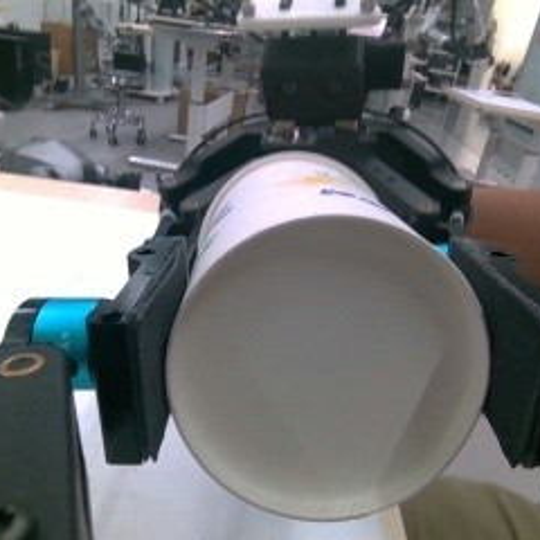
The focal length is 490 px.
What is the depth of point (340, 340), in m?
0.083
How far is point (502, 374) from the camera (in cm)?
8.4
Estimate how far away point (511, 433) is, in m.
0.081
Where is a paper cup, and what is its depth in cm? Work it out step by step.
Location: (327, 361)
Opposite edges: (205, 466), (417, 237)
Apparent span = √((417 − 205)² + (466 − 237)²) = 312 px
Real span ≈ 5.4 cm
Depth = focal length × real span / apparent span = 490 × 5.4 / 312 = 8.5 cm
